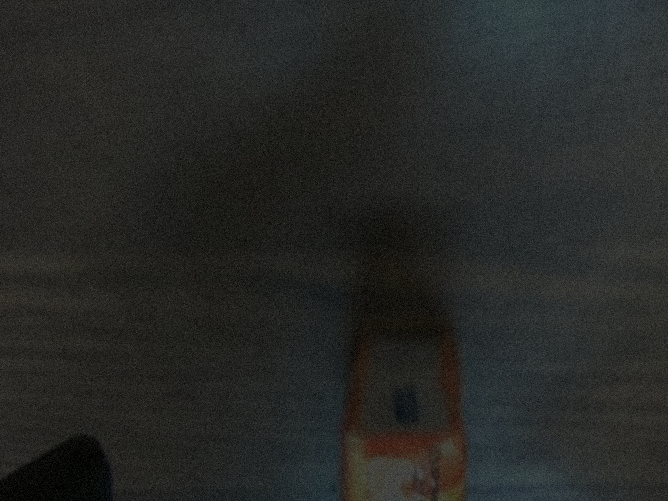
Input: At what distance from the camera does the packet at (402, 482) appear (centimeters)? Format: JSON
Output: {"estimate_cm": 14.0}
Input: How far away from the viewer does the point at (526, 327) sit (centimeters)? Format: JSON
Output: {"estimate_cm": 18.2}
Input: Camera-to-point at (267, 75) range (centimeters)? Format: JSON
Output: {"estimate_cm": 17.1}
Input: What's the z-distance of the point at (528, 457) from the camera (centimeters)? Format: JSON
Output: {"estimate_cm": 19.4}
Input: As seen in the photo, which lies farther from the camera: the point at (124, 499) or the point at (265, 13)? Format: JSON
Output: {"estimate": "point at (124, 499)"}
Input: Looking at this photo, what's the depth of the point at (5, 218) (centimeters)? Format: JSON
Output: {"estimate_cm": 18.9}
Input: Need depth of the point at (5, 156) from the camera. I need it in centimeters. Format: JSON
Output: {"estimate_cm": 18.4}
